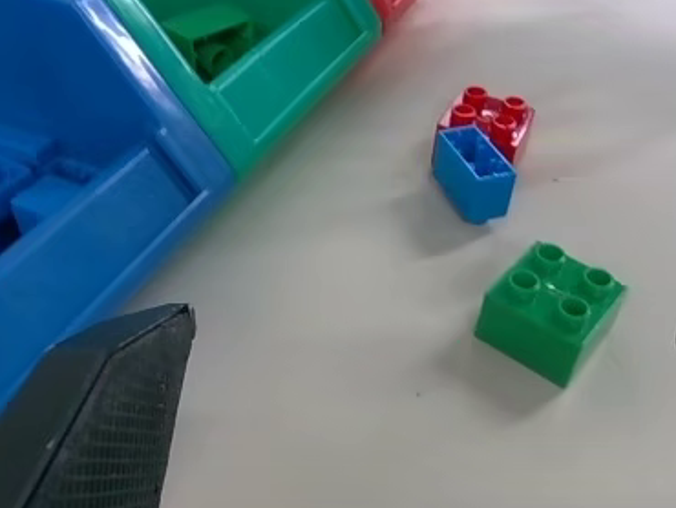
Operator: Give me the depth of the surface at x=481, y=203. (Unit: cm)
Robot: 24.9 cm.
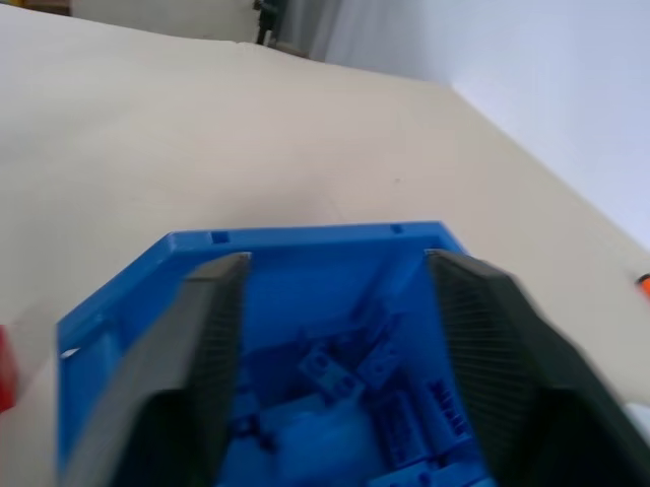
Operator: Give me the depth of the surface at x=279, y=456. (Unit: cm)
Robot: 17.9 cm.
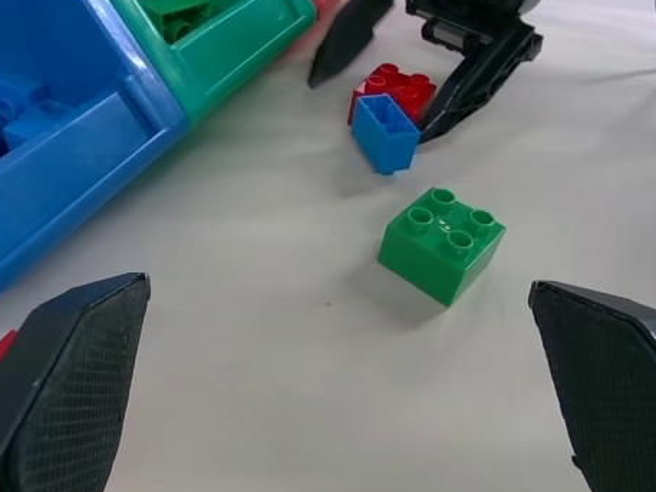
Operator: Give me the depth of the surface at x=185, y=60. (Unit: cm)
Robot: 21.4 cm.
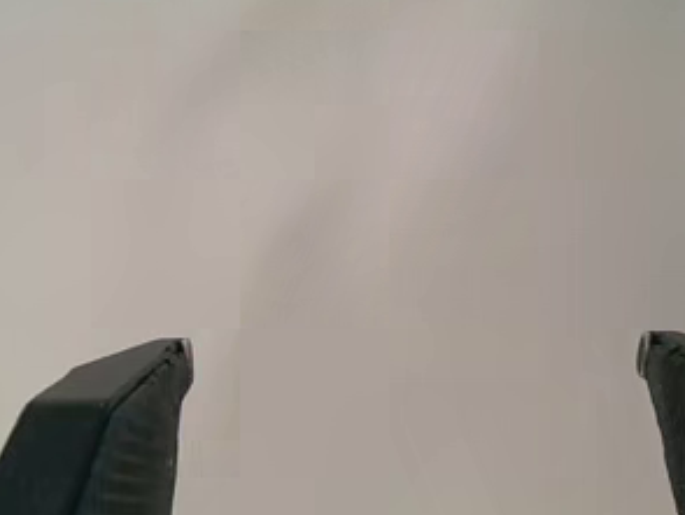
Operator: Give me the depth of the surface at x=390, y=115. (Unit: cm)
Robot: 18.2 cm.
